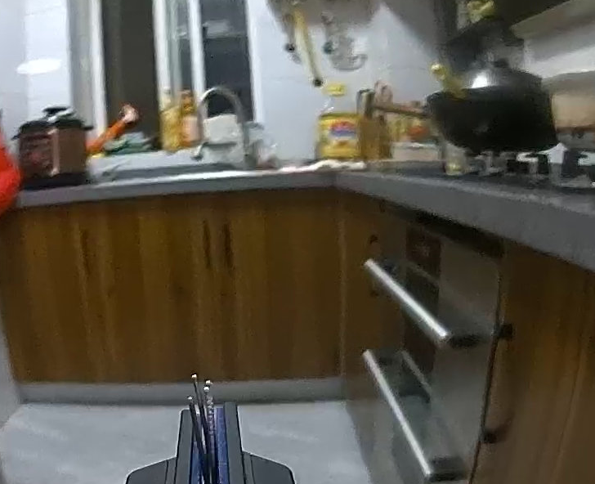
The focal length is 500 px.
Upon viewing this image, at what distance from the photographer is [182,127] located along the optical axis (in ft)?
6.780

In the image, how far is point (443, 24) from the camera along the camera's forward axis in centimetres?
176.9

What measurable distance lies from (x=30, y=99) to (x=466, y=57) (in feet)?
5.633

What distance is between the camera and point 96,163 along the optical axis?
6.528 ft

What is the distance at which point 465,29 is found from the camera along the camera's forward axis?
1.526m

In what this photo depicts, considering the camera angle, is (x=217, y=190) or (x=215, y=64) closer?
(x=217, y=190)

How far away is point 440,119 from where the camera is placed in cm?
108.0

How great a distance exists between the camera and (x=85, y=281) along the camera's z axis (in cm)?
155.5

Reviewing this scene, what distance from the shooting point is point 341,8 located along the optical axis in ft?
6.555

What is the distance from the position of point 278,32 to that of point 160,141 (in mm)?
704

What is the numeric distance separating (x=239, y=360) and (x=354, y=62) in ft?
4.272

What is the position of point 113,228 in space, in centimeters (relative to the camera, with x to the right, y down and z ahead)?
(-58.6, -5.1, 153.9)

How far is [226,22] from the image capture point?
2.136m

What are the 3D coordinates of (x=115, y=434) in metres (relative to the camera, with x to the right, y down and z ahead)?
(-0.575, 0.617, 1.458)

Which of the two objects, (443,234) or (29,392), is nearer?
(443,234)

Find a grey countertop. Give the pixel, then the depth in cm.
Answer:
[579,219], 34.7 cm

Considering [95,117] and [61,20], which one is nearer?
[61,20]

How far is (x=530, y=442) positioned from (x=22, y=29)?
2203mm

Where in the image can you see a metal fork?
(204,407)
